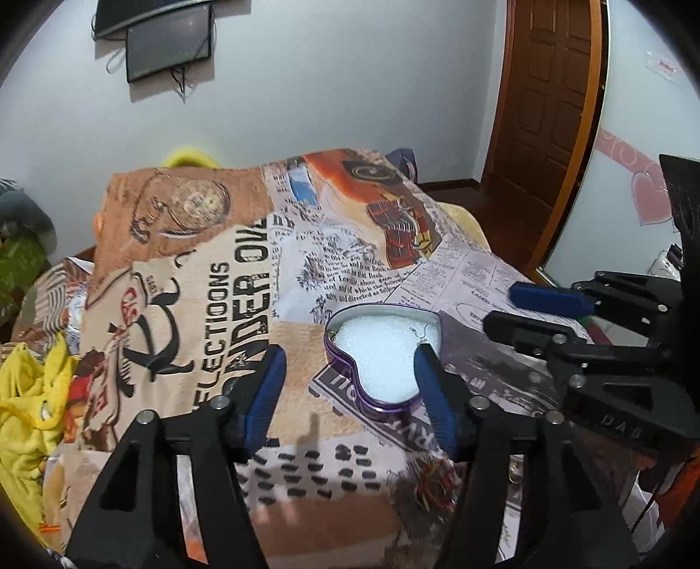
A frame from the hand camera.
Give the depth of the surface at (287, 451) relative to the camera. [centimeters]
About 16.2 cm.
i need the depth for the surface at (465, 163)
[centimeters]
About 187.7 cm.
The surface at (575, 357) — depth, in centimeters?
About 7.9 cm.
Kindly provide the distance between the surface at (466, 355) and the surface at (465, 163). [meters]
About 2.106 m.
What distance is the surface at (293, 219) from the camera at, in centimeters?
About 39.9 cm.
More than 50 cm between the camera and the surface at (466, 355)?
No.
